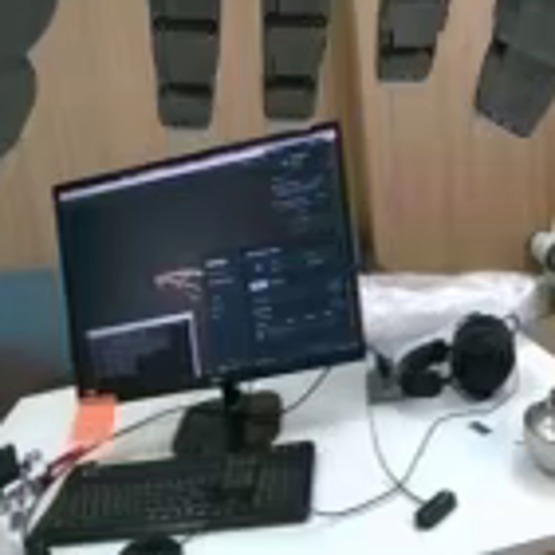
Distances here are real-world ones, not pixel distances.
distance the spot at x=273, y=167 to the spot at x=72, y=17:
75.8 inches
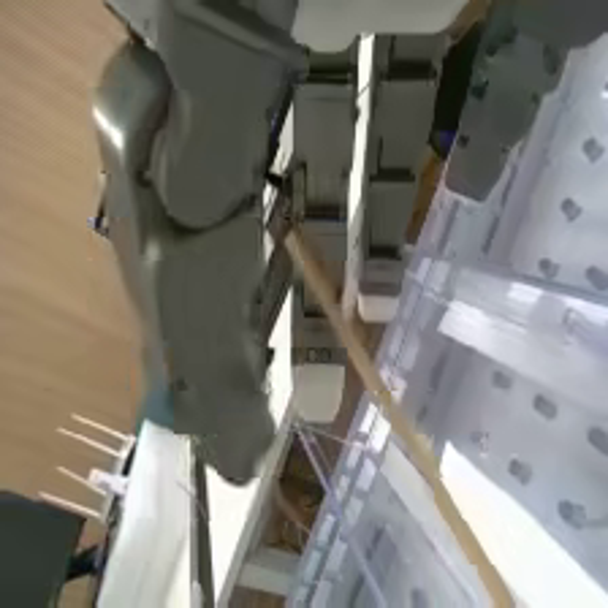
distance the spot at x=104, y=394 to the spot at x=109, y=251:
28.7 inches
